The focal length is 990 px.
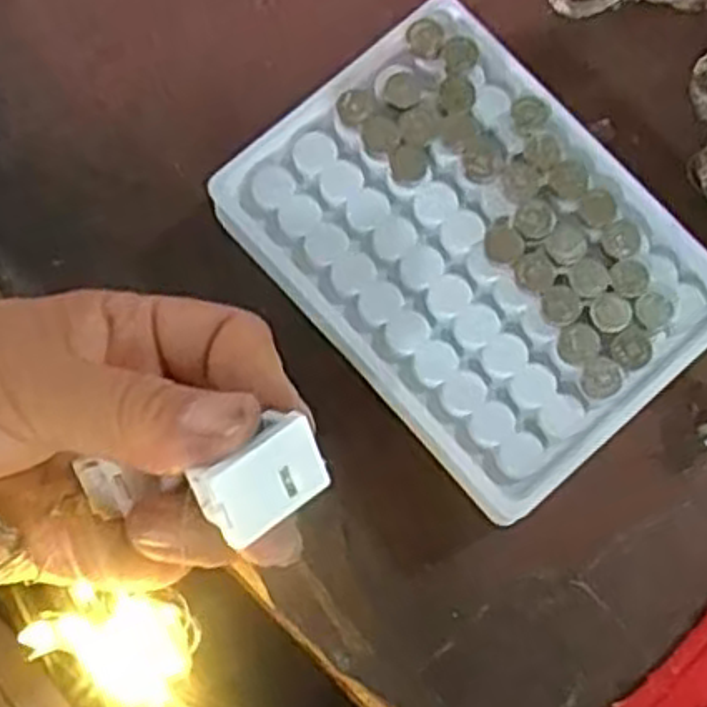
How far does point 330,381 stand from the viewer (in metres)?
0.301

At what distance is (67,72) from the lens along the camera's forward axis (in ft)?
1.082

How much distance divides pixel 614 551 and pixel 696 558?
0.95 inches

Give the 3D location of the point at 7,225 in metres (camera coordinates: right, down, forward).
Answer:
(-0.109, -0.040, 0.318)

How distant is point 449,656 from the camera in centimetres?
28.5

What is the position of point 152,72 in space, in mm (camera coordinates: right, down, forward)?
(-65, -91, 330)

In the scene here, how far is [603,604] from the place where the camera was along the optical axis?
0.936ft

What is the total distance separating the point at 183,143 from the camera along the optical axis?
0.325 metres

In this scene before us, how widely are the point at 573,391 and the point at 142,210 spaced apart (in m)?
0.147

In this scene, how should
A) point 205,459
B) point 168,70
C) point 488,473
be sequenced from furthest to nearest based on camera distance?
point 168,70, point 488,473, point 205,459

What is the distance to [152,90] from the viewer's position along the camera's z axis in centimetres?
32.8

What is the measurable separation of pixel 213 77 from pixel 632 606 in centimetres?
21.2

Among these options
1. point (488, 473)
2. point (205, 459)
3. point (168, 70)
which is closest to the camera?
point (205, 459)

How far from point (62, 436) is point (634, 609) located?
17.0 centimetres

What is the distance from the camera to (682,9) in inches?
12.70

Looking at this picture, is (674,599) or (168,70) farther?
(168,70)

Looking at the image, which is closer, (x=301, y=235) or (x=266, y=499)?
(x=266, y=499)

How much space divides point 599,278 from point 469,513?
78 mm

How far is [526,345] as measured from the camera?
0.279 metres

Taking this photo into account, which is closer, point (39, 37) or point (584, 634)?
point (584, 634)

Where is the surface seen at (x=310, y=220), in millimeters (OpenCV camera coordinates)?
(-12, -38, 291)

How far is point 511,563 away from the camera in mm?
289
